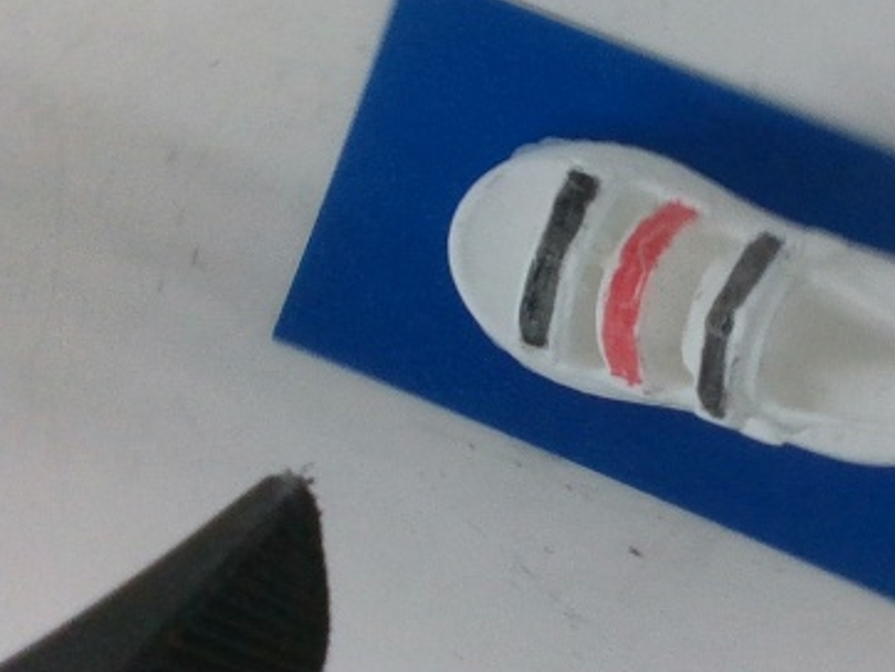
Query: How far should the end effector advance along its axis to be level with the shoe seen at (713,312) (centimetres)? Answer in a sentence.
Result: The approach-axis offset between the TCP and the shoe seen at (713,312) is 10.8 centimetres.
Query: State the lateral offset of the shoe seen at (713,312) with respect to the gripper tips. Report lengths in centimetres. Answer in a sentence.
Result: Compared with the fingertips, the shoe seen at (713,312) sits off to the side by 1.7 centimetres to the right.
